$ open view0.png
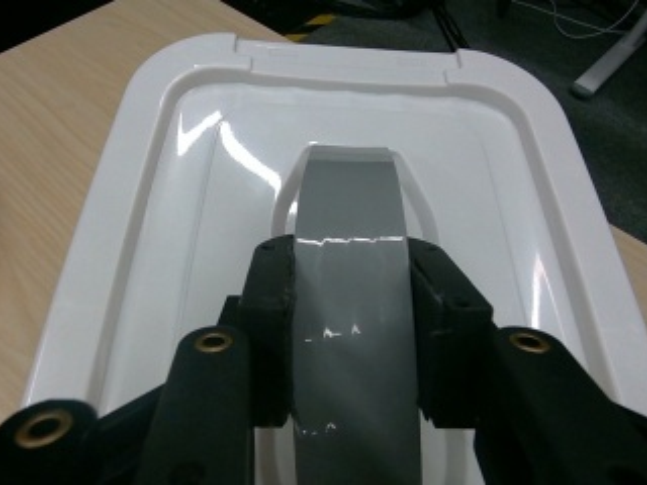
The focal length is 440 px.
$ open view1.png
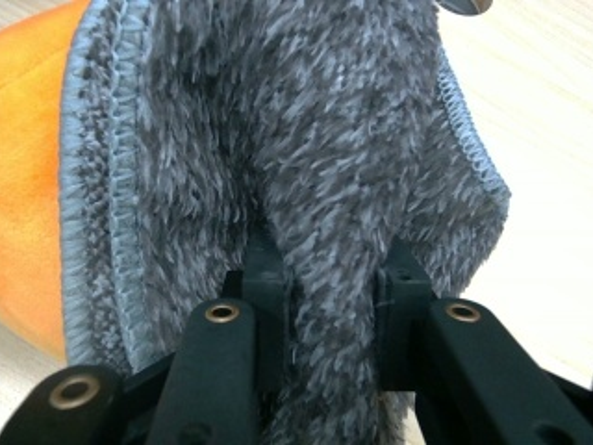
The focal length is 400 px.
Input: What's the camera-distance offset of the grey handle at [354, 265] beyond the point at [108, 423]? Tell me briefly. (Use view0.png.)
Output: Around 3.0 cm deeper.
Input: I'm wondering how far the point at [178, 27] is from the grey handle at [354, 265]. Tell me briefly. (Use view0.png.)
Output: Around 46.9 cm, point to point.
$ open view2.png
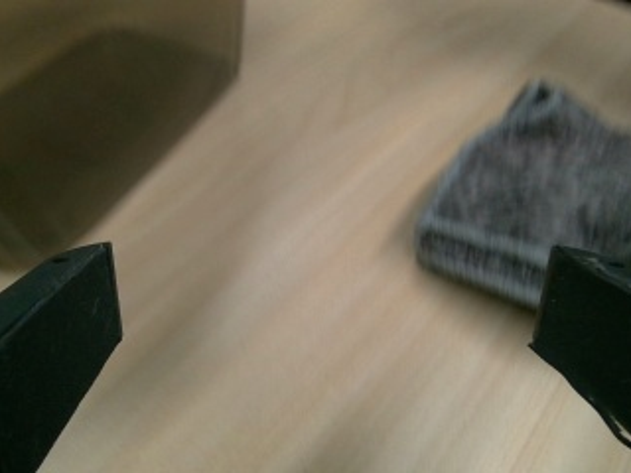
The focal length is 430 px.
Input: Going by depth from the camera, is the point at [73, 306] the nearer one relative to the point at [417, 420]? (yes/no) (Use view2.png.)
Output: yes
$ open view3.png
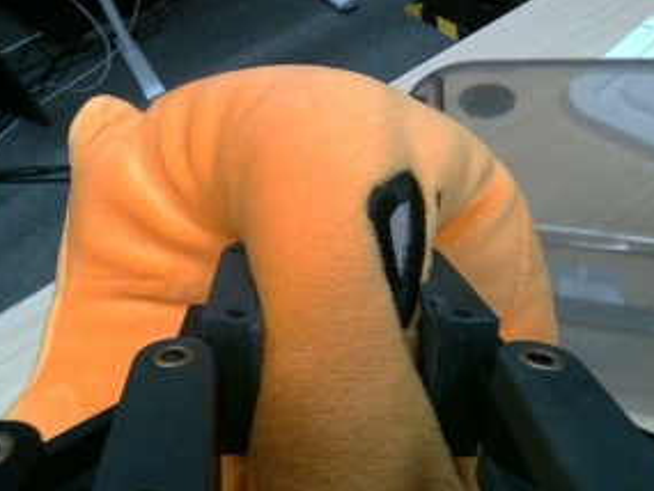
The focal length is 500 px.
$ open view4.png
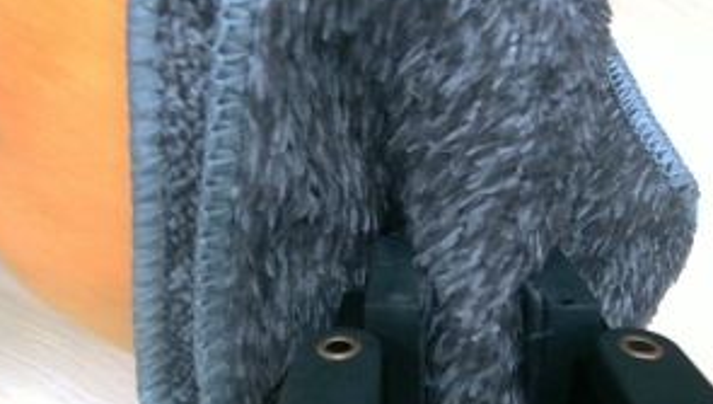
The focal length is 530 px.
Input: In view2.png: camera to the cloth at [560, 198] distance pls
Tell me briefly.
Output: Looks like 18.0 cm.
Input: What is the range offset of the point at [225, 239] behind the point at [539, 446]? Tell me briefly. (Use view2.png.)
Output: 4.1 cm, approximately.
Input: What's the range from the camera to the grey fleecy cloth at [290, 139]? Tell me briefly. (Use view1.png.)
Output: 7.3 cm, roughly.
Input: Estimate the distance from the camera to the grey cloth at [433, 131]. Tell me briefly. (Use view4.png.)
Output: Approximately 8.1 cm.
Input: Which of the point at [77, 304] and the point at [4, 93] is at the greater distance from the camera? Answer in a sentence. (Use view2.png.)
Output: The point at [4, 93] is further away.
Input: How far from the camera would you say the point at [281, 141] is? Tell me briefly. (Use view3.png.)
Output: 9.4 cm, roughly.
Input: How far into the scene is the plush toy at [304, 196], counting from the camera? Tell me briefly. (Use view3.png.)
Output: 8.7 cm or so.
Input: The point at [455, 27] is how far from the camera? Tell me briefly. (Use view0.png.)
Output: About 160.6 cm from the camera.
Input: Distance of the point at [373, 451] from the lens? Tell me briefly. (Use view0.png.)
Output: About 8.4 cm.
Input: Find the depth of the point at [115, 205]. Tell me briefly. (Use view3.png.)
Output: Maybe 13.2 cm.
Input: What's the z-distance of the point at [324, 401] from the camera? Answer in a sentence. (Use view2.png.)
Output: I'd estimate 16.7 cm.
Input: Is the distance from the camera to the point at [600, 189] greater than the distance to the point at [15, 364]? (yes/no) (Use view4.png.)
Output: no
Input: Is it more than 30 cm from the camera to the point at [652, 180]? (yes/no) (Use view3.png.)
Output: yes
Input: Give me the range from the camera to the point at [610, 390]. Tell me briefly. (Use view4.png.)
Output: Approximately 6.0 cm.
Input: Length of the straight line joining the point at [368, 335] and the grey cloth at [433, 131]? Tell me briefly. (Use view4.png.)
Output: Straight line: 3.2 cm.
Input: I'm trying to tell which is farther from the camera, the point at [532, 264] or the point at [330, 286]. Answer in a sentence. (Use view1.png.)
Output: That's the point at [532, 264].
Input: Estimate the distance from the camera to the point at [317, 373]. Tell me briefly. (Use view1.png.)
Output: 7.6 cm.
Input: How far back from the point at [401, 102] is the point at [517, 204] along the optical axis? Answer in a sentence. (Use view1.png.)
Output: The gap is 15.9 cm.
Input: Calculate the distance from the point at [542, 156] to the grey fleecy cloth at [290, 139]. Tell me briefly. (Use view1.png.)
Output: Straight line: 23.0 cm.
